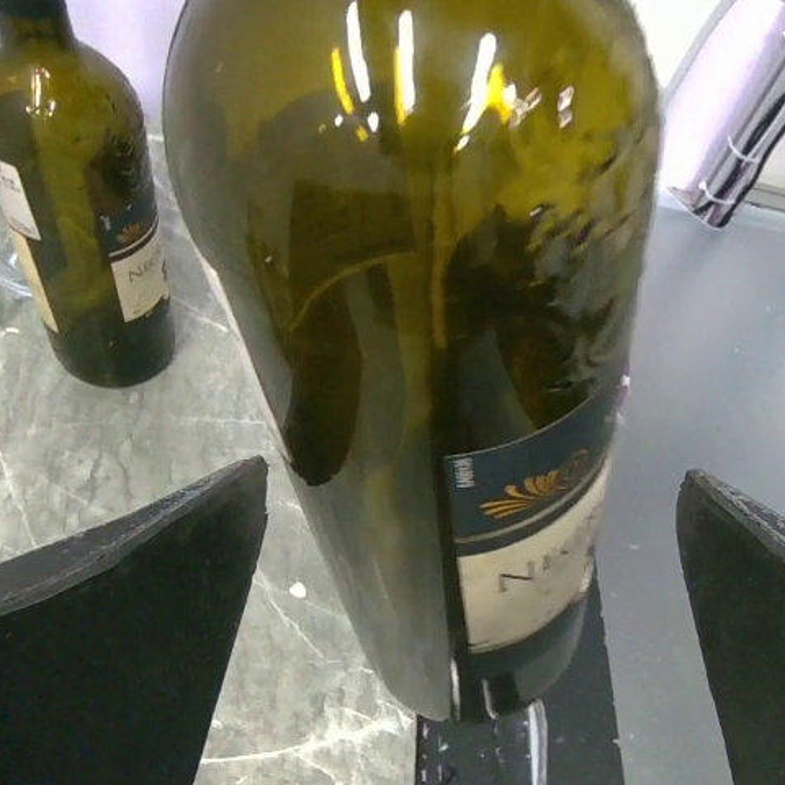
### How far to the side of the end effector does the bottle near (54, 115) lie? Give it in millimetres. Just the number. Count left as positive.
+197

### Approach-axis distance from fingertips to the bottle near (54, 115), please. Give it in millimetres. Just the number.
216

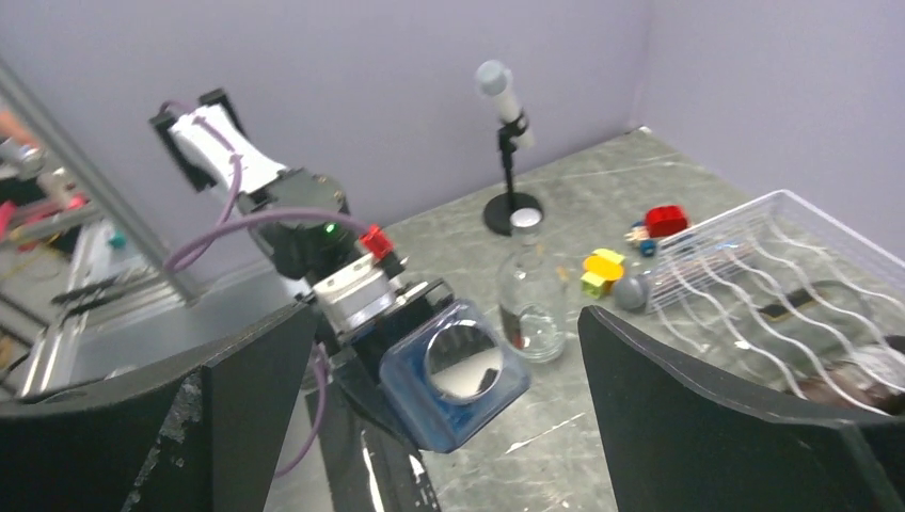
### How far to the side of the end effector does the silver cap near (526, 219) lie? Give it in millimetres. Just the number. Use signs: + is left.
-79

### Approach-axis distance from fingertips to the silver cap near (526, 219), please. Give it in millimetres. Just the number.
288

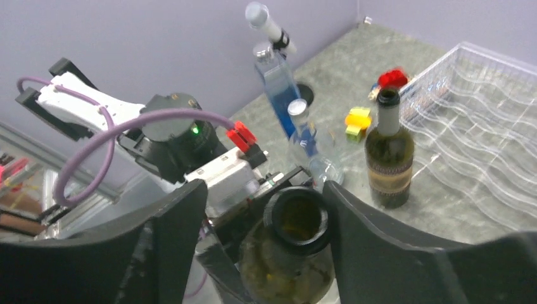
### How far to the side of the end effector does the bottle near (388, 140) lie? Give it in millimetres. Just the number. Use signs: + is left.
-174

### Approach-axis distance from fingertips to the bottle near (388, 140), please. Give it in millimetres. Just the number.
189

